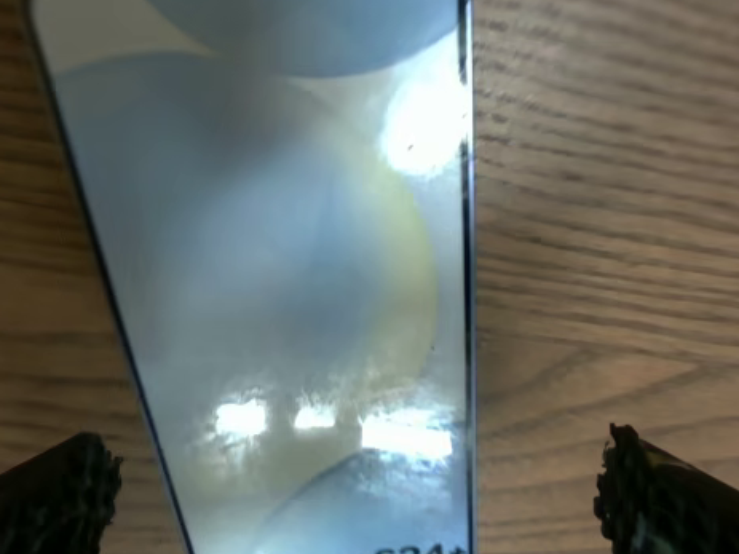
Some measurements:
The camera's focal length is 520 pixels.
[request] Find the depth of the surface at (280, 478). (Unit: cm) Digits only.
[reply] 12.4
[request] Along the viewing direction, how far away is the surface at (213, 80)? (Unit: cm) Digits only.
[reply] 8.9
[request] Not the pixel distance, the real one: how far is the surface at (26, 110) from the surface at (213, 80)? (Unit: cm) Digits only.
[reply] 4.0
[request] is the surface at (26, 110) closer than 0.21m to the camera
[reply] Yes
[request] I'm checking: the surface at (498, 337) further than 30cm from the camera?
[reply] No
